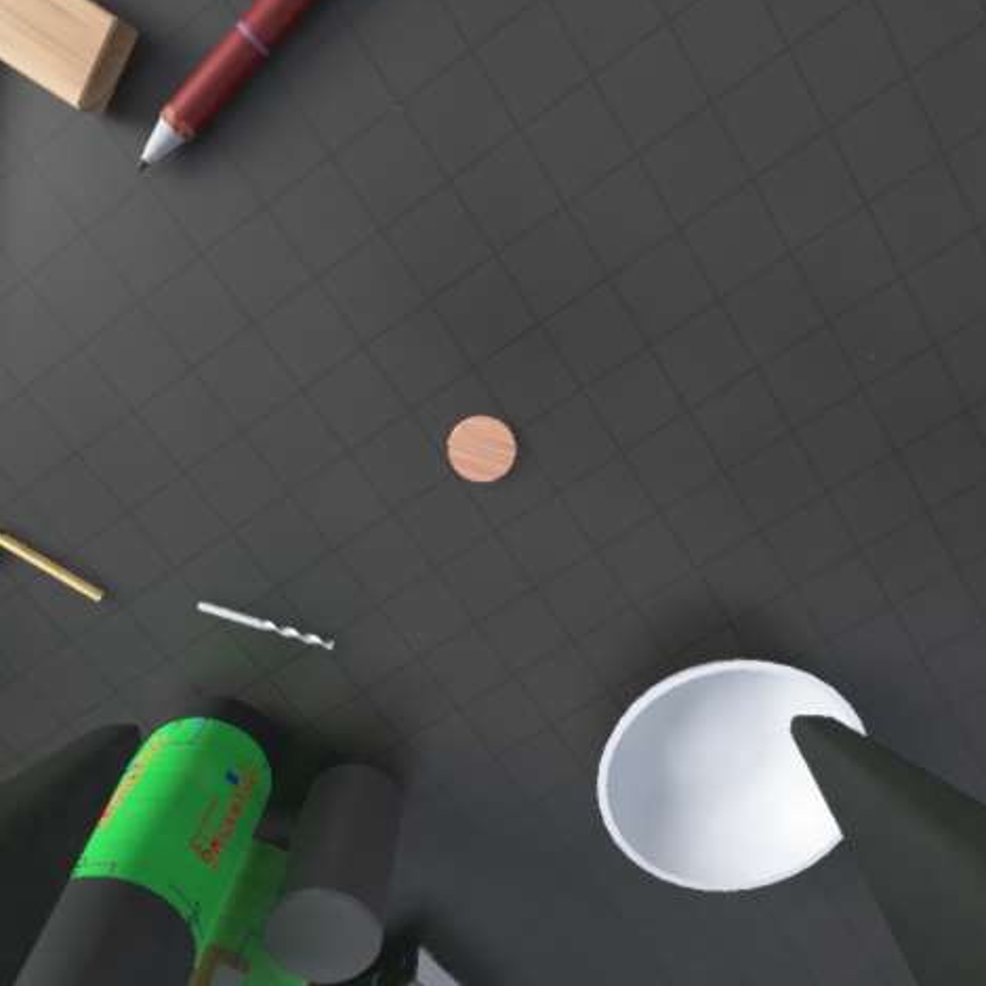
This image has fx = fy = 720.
What does the arm have to do, in the gripper's frame, to bring its fingertips to the bottle at [162, 852]?
A: 9.0 centimeters right, 9.6 centimeters up, 7.6 centimeters forward
B: 9.0 centimeters left, 9.6 centimeters down, 7.6 centimeters forward
C: 9.0 centimeters right, 9.6 centimeters down, 7.6 centimeters forward
D: 9.0 centimeters left, 9.6 centimeters up, 7.6 centimeters forward
B

Tell me the sideways distance I'd have to cover to line up with the block at [47, 34].
A: 11.9 centimeters left
B: 11.9 centimeters right
A

fingers -> pixel [198, 118]: lateral, vertical, depth?
A: 8.1 centimeters left, 10.8 centimeters up, 14.6 centimeters forward
B: 8.1 centimeters left, 10.8 centimeters down, 14.6 centimeters forward
C: 8.1 centimeters right, 10.8 centimeters up, 14.6 centimeters forward
D: 8.1 centimeters right, 10.8 centimeters down, 14.6 centimeters forward
A

how far in front of the tool tip is the cylinder at [335, 877], along the approach
A: 2.6 centimeters
B: 17.7 centimeters
C: 9.3 centimeters
D: 4.9 centimeters
C

